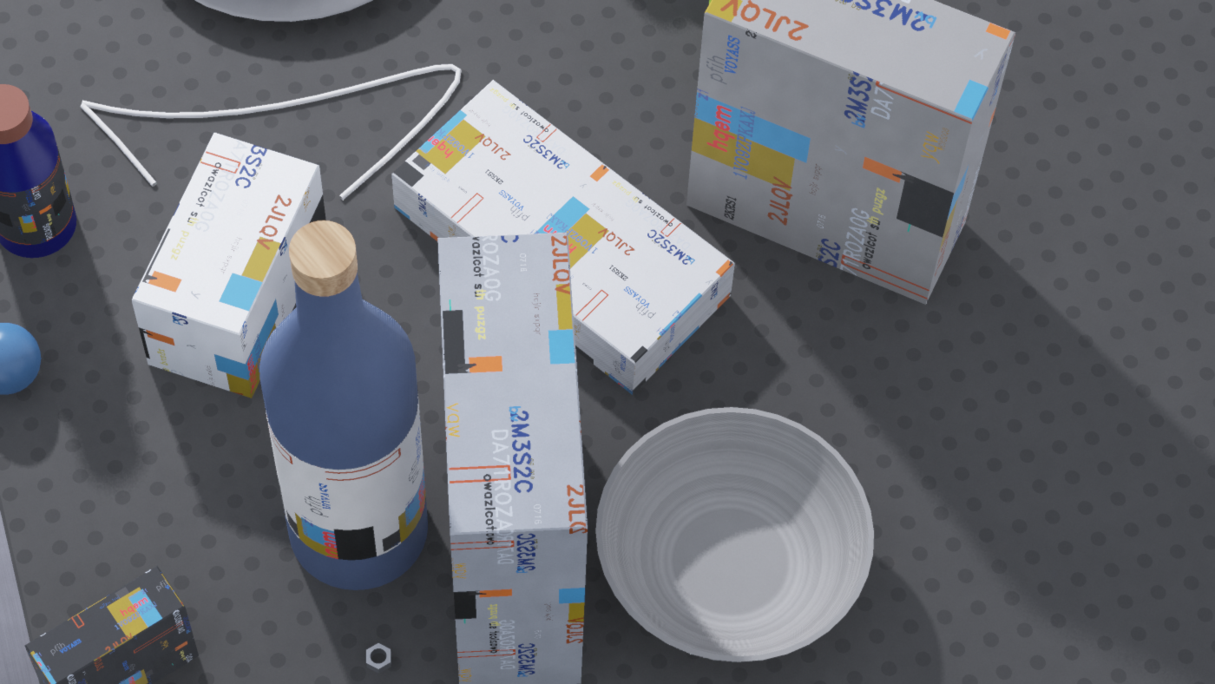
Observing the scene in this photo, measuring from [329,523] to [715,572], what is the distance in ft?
0.72

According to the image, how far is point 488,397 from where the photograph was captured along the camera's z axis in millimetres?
1354

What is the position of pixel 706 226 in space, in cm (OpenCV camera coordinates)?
(5.7, -6.7, 163.4)

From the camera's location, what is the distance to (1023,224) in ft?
5.38

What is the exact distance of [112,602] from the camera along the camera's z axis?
144.1cm

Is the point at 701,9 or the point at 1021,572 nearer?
the point at 1021,572

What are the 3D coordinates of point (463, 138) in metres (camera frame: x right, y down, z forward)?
(-0.082, -0.116, 1.613)

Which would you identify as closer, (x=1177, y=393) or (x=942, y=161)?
(x=942, y=161)

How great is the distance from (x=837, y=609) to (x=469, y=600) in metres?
0.21

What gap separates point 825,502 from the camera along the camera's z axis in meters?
1.53

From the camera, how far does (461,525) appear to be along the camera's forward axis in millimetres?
1322

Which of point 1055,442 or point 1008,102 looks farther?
point 1008,102

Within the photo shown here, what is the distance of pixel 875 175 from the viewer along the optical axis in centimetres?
152.5

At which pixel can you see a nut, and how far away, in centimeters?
(377, 650), 150.1 centimeters

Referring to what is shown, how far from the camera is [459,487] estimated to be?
1.33 meters

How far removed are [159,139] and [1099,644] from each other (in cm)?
61.3

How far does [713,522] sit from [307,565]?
22.2 cm

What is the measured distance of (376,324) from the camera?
4.403 ft
